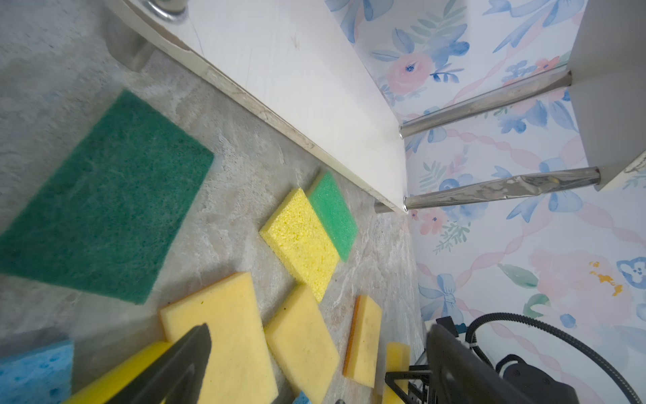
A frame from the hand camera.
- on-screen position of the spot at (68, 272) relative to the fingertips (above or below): Above.
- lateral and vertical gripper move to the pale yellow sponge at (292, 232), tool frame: Left by 2.7 cm and down by 5.7 cm.
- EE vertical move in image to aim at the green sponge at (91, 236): Up.
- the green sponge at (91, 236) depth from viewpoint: 12.9 cm.
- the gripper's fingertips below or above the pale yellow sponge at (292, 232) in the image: Below.
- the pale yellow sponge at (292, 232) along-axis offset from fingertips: 16.6 cm.
